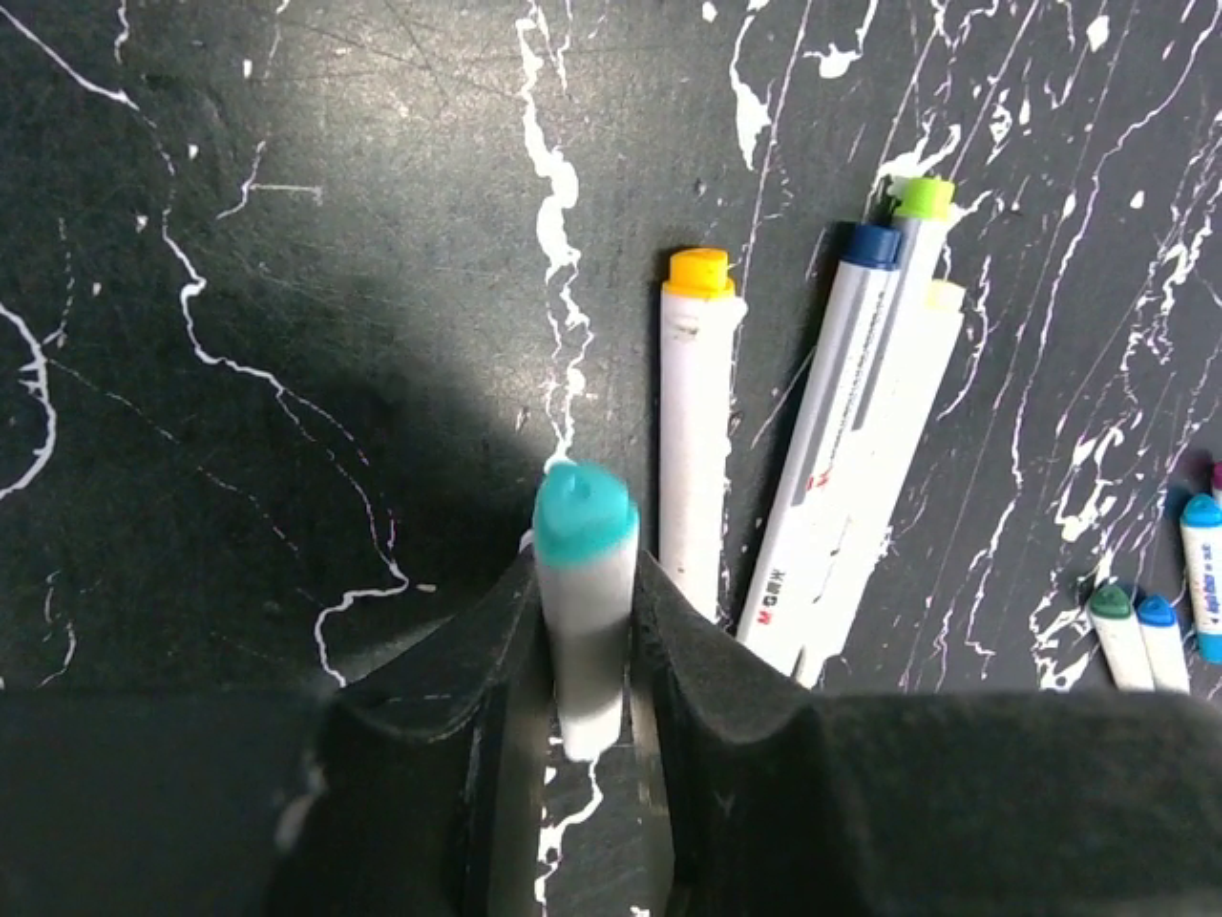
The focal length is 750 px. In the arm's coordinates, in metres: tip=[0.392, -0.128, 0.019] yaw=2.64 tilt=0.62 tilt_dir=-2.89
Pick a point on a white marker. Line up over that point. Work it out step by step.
White marker: pixel (701, 310)
Spot straight below the gripper: (578, 547)
Offset right in the image: about 0.019 m
Offset up in the image: about 0.049 m
Image right, in the arm's axes = (cos(yaw), sin(yaw)) = (cos(2.64), sin(2.64)) = (-0.877, 0.481)
Image up, in the arm's axes = (-sin(yaw), cos(yaw)) = (-0.481, -0.877)
Move = offset right * image right + offset up * image up = 0.019 * (-0.877, 0.481) + 0.049 * (-0.481, -0.877) = (-0.040, -0.034) m
Goal = tip + move = (0.392, -0.128) + (-0.040, -0.034) = (0.352, -0.162) m
Distance to move = sqrt((-0.040)^2 + (-0.034)^2) = 0.052 m
Lined up before moving (within 0.02 m)? 0.052 >= 0.02, so no
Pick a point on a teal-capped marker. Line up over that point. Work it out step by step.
Teal-capped marker: pixel (587, 516)
Spot straight below the gripper: (578, 547)
Offset right in the image: about -0.014 m
Offset up in the image: about 0.027 m
Image right, in the arm's axes = (cos(yaw), sin(yaw)) = (cos(2.64), sin(2.64)) = (-0.877, 0.481)
Image up, in the arm's axes = (-sin(yaw), cos(yaw)) = (-0.481, -0.877)
Move = offset right * image right + offset up * image up = -0.014 * (-0.877, 0.481) + 0.027 * (-0.481, -0.877) = (-0.001, -0.030) m
Goal = tip + move = (0.392, -0.128) + (-0.001, -0.030) = (0.391, -0.158) m
Distance to move = sqrt((-0.001)^2 + (-0.030)^2) = 0.030 m
Lined up before moving (within 0.02 m)? 0.030 >= 0.02, so no
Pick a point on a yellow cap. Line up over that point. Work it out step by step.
Yellow cap: pixel (697, 268)
Spot straight below the gripper: (578, 547)
Offset right in the image: about 0.018 m
Offset up in the image: about 0.056 m
Image right, in the arm's axes = (cos(yaw), sin(yaw)) = (cos(2.64), sin(2.64)) = (-0.877, 0.481)
Image up, in the arm's axes = (-sin(yaw), cos(yaw)) = (-0.481, -0.877)
Move = offset right * image right + offset up * image up = 0.018 * (-0.877, 0.481) + 0.056 * (-0.481, -0.877) = (-0.043, -0.040) m
Goal = tip + move = (0.392, -0.128) + (-0.043, -0.040) = (0.349, -0.168) m
Distance to move = sqrt((-0.043)^2 + (-0.040)^2) = 0.059 m
Lined up before moving (within 0.02 m)? 0.059 >= 0.02, so no
